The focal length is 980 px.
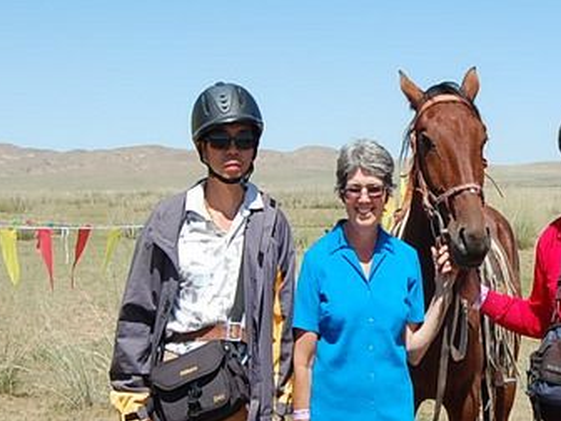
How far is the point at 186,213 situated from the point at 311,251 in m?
0.47

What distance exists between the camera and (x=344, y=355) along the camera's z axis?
3457 mm

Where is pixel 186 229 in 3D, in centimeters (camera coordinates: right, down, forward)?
(-33, 7, 357)

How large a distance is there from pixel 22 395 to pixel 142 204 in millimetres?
35616

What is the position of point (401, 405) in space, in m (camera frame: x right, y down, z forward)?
(0.43, 0.69, 3.46)

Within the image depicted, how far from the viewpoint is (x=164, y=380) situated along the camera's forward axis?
3367mm

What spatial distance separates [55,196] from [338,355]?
5786 cm

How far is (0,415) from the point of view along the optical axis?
878 cm

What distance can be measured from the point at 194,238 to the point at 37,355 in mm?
6953

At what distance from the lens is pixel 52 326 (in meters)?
11.5

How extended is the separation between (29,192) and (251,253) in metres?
70.0

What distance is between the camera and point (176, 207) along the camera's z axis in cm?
358

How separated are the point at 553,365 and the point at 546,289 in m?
0.40

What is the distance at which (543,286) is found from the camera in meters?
3.39

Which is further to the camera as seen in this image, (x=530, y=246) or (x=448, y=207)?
(x=530, y=246)

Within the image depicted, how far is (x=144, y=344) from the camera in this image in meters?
3.52

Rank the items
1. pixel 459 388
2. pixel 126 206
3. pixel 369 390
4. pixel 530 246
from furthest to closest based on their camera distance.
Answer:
pixel 126 206 → pixel 530 246 → pixel 459 388 → pixel 369 390

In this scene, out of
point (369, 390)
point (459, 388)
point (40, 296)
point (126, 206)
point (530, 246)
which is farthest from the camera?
point (126, 206)

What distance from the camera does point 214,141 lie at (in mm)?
3548

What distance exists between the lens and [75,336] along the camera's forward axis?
10.9 m

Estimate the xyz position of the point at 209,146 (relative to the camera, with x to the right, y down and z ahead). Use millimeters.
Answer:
(-247, -230, 3561)

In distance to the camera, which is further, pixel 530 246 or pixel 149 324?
pixel 530 246
